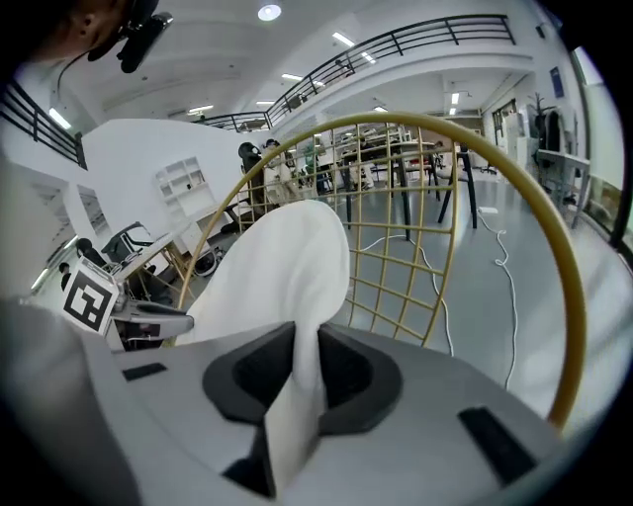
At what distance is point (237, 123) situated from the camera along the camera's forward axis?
3819mm

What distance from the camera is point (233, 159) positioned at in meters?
2.932

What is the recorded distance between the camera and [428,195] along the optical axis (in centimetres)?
172.0

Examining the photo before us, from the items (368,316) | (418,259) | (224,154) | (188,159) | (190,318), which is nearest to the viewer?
(190,318)

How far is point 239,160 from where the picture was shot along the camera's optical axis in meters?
3.050

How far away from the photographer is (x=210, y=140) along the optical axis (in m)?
2.426

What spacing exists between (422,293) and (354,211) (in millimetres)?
1517

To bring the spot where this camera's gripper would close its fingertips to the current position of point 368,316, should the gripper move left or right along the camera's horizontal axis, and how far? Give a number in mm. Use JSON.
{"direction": "right", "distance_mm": 293}

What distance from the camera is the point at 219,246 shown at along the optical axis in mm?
2482

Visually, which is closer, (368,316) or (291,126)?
(368,316)

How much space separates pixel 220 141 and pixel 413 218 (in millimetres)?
3934

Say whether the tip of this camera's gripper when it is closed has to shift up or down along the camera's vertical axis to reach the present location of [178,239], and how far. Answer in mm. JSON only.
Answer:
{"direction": "up", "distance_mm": 316}

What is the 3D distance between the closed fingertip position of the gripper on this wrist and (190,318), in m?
0.231

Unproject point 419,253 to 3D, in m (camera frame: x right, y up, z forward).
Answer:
(0.755, -0.005, 0.874)

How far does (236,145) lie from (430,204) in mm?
4020

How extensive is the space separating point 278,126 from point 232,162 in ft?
8.731

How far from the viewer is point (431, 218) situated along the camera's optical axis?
120.5 cm

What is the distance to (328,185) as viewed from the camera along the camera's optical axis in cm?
378.5

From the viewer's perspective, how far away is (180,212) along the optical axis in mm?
2337

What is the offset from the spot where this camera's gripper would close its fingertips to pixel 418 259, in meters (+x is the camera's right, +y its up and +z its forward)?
(0.720, 0.010, 0.728)

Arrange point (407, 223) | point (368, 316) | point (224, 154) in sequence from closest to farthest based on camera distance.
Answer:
point (368, 316), point (407, 223), point (224, 154)

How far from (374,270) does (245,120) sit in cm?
622.2

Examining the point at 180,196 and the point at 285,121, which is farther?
the point at 285,121

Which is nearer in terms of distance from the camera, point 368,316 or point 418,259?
point 368,316

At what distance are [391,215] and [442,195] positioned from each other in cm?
107.2

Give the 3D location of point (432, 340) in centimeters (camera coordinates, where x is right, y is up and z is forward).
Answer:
(50.0, -35.4, 44.5)

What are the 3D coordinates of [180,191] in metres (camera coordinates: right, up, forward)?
(-2.486, 1.200, 2.251)
